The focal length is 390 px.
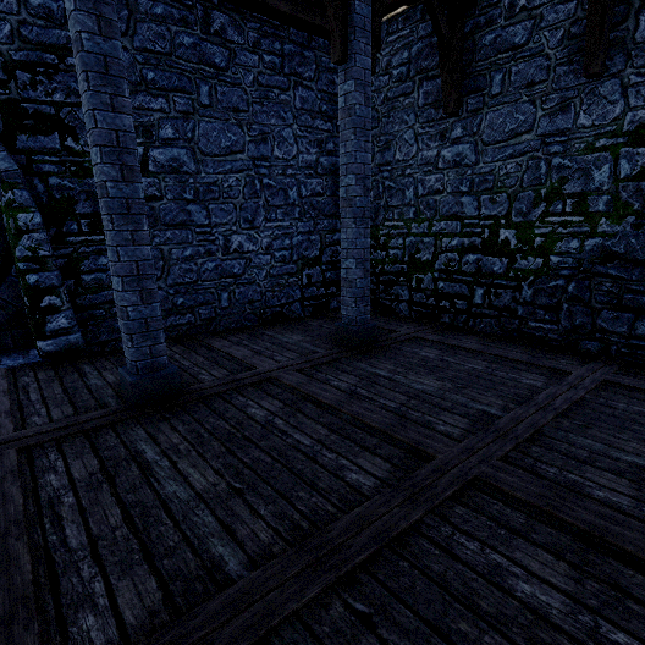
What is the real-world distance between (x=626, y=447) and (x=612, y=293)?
318cm

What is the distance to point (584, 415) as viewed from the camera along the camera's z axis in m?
3.88

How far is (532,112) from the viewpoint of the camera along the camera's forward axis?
6169mm

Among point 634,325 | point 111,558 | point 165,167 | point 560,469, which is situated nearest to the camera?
point 111,558

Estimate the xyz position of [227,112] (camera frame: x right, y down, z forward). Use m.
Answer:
(-1.69, -3.76, 7.40)

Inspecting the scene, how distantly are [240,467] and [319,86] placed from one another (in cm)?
809

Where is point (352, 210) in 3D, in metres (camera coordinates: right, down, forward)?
(0.47, -1.68, 6.01)

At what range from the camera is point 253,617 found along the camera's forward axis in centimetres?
189

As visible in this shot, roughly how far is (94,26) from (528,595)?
17.8 ft

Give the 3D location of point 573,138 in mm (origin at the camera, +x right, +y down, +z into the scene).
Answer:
(3729, -2712, 5760)

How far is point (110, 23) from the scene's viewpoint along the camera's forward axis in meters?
3.82

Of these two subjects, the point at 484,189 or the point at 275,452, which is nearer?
the point at 275,452

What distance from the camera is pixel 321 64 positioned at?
332 inches

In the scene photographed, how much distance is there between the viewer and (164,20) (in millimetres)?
6585

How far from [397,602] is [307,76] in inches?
357

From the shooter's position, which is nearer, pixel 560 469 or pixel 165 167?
pixel 560 469

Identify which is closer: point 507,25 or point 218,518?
point 218,518

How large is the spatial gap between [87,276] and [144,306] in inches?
110

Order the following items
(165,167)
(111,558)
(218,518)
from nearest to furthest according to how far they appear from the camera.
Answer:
(111,558), (218,518), (165,167)

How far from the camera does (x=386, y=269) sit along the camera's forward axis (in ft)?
29.8

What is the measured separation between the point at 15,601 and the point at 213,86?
24.8ft

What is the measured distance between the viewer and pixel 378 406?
429 centimetres

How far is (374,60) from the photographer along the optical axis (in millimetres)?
5885
